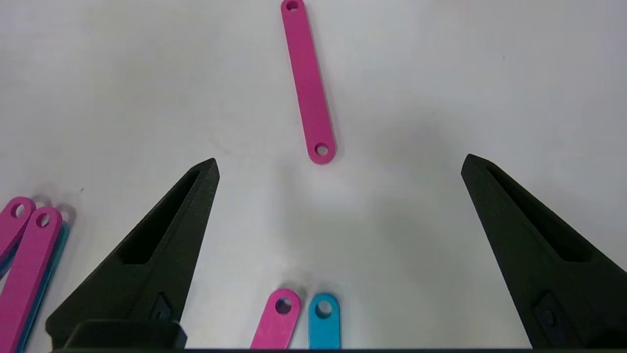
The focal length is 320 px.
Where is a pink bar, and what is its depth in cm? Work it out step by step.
Pixel: (310, 89)
Edge pixels: (295, 84), (320, 78)
Span in the image = √((320 - 295)² + (84 - 78)²) = 26 px
Physical span ≈ 1.8 cm
Distance from the camera = focal length × physical span / span in the image = 320 × 1.8 / 26 = 22.2 cm
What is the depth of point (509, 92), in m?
0.212
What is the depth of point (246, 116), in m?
0.223
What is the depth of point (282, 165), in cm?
21.2
